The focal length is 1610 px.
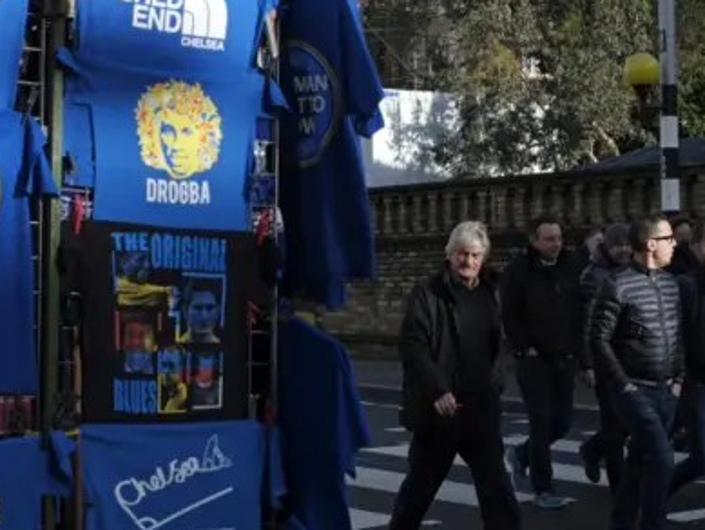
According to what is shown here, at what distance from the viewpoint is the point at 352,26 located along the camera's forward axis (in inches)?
234

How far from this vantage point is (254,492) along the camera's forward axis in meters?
5.77

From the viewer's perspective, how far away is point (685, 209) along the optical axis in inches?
850

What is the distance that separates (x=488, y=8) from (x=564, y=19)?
184 cm

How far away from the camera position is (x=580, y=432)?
15.5 meters

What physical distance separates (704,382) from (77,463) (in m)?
4.50

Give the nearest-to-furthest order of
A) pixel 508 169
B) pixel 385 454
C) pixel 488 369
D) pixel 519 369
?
1. pixel 488 369
2. pixel 519 369
3. pixel 385 454
4. pixel 508 169

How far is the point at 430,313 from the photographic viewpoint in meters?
8.31

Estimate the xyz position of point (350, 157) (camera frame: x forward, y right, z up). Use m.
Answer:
(5.96, -0.01, 0.40)

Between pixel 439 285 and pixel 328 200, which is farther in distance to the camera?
pixel 439 285

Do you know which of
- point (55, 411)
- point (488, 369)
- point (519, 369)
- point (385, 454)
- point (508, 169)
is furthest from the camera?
point (508, 169)

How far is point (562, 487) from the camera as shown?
38.2 ft

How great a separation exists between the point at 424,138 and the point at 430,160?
48 cm

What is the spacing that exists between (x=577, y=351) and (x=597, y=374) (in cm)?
186

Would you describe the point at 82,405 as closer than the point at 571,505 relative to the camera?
Yes

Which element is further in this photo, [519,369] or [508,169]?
[508,169]

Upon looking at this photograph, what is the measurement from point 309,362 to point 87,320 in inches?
35.8

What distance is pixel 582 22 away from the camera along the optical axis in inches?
1258

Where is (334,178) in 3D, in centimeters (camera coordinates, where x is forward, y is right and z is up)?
(599, -7, 32)

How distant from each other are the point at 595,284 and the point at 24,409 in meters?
6.07

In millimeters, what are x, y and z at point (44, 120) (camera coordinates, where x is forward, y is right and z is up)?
(5314, -1022, 478)

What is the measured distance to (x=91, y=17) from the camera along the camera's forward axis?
17.4ft

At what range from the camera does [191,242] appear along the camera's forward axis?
5.57 m
